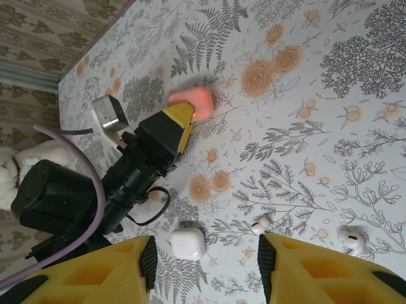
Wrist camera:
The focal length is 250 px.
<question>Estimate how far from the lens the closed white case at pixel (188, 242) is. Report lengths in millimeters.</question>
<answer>347</answer>
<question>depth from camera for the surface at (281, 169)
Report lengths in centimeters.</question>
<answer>28.6</answer>
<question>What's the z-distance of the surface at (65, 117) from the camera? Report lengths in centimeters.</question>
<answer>69.8</answer>
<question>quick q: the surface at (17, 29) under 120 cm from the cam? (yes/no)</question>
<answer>Yes</answer>
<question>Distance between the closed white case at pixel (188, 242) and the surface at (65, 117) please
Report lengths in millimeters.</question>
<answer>560</answer>
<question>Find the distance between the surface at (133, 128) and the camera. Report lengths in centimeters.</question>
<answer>48.2</answer>
